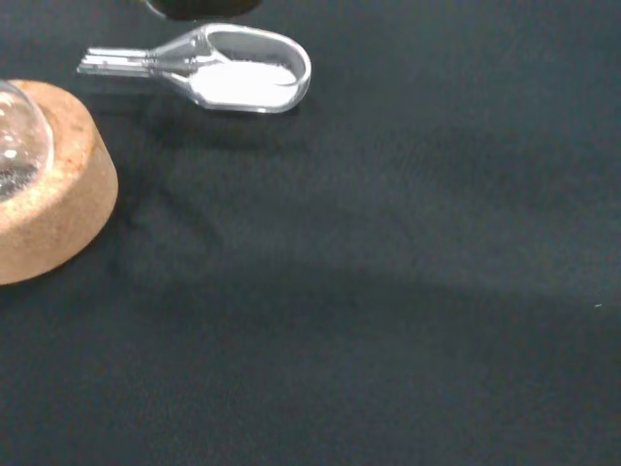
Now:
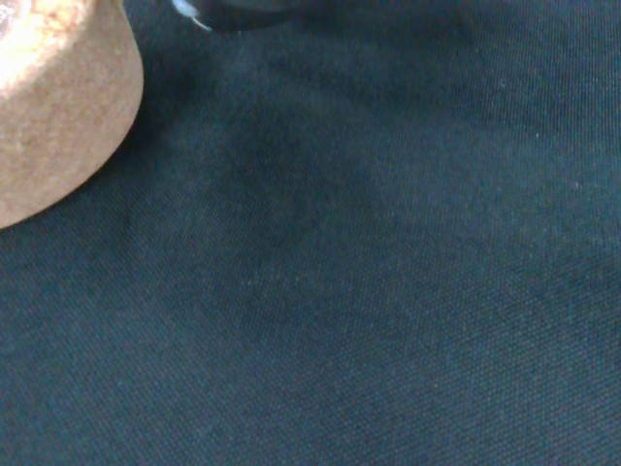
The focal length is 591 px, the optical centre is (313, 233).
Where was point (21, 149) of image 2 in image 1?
[55, 231]
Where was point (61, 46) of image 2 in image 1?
[75, 177]
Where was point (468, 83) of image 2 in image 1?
[306, 175]
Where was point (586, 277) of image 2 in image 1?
[358, 279]
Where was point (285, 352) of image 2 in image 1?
[201, 328]
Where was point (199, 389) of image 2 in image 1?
[156, 350]
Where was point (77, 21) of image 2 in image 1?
[82, 163]
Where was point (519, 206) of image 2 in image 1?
[328, 244]
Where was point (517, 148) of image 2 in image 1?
[330, 212]
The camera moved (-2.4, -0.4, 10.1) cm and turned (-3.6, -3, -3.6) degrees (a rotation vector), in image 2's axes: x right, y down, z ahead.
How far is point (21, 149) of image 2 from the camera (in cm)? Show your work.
Match in image 1: (55, 231)
Lens distortion: small
Corrected for the turn = (55, 231) rotated by (3.6, 3, 3.6) degrees = (92, 179)
Disparity in x = 92 - 21 = 71 px
Pixels from centre = 92 - 313 = -221 px
Depth = (focal length * move right - pixels from centre * move ahead) / disparity = (591 * (-2.4) - (-221) * 10.1) / 71 = (-1418.4 - (-2232.1)) / 71 = 813.7 / 71 = 11.5 cm
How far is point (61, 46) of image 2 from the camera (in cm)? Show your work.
Match in image 1: (75, 177)
Lens distortion: small
Corrected for the turn = (75, 177) rotated by (3.6, 3, 3.6) degrees = (113, 127)
Disparity in y = 127 - 46 = 81 px
Pixels from centre = 127 - 233 = -106 px
Depth = (focal length * move down - pixels from centre * move ahead) / disparity = (591 * (-0.4) - (-106) * 10.1) / 81 = (-236.4 - (-1070.6)) / 81 = 834.2 / 81 = 10.3 cm
